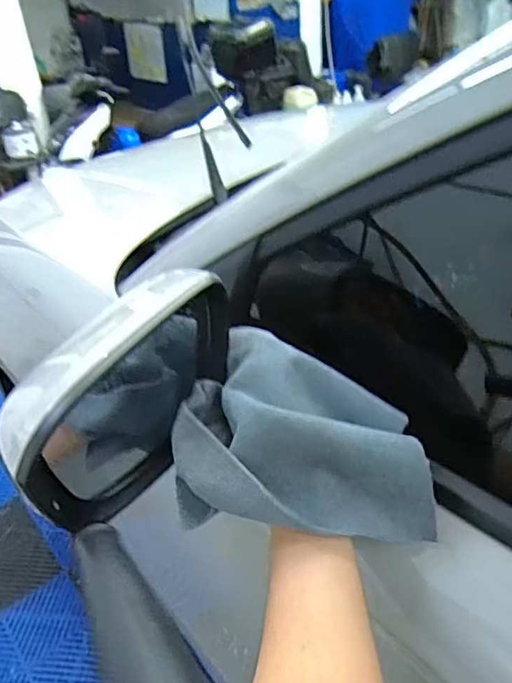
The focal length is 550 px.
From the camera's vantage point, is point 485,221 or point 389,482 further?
point 485,221

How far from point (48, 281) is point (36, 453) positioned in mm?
1267

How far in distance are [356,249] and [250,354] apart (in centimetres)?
165.7

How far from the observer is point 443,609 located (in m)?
0.463

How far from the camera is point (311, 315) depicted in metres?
0.617

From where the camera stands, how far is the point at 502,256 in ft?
5.295

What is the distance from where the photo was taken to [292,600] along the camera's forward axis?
0.380 m

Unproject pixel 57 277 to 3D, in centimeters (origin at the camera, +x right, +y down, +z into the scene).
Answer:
(-56.0, -18.1, 154.9)

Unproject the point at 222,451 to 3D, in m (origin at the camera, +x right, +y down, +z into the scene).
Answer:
(-0.027, 0.087, 0.434)

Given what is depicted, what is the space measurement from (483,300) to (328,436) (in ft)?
4.608

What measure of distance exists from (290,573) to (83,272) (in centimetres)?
166.9

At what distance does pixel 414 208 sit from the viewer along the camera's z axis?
1.771 metres

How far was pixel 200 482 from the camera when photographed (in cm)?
42.7

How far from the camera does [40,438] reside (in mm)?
372

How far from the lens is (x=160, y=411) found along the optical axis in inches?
20.31

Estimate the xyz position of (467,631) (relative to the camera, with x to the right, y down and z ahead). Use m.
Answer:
(0.171, 0.235, 0.450)

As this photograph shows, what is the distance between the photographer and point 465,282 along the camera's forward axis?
168.8 centimetres

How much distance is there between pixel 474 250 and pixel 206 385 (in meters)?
1.406

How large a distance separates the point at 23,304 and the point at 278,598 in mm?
1327

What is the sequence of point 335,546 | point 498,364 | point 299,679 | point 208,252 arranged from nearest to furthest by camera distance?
point 299,679 < point 335,546 < point 208,252 < point 498,364

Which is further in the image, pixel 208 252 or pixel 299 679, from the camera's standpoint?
pixel 208 252

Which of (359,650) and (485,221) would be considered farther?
(485,221)

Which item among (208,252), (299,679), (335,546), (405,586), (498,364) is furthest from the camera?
(498,364)
